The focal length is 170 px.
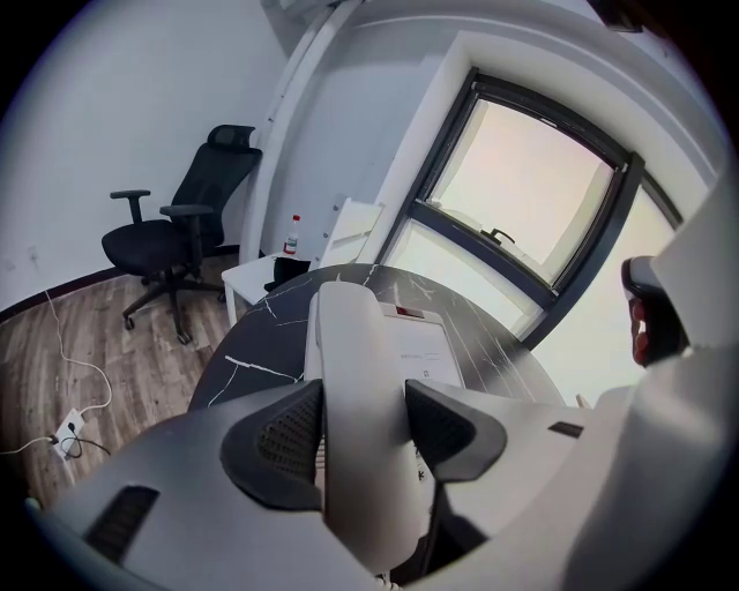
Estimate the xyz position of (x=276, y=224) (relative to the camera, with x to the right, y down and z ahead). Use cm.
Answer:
(-73.2, -57.4, 125.2)

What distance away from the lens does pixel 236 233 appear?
1.29 meters

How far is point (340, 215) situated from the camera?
34.3 centimetres

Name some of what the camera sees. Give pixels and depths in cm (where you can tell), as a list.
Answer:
- round black marble table (260,346): 16.9 cm
- white telephone handset (352,346): 10.1 cm
- small white table (260,278): 68.5 cm
- black office chair (184,236)

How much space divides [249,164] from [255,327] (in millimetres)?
1126

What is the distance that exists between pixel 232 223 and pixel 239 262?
1.143 ft

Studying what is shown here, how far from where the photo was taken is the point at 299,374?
0.543ft

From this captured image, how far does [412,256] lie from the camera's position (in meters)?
1.03

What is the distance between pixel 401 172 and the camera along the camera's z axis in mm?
684

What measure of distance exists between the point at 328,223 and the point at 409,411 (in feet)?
1.19

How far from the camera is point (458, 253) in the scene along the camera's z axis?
85.9 cm

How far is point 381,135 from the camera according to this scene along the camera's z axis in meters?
0.59

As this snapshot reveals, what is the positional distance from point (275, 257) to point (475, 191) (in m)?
1.11

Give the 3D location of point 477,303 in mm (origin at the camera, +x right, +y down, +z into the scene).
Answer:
(611, 41, 875)

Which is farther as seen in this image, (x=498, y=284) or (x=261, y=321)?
(x=498, y=284)

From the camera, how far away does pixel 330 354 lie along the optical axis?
0.10 m

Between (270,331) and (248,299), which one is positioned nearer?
(270,331)

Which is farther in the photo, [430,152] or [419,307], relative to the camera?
[430,152]
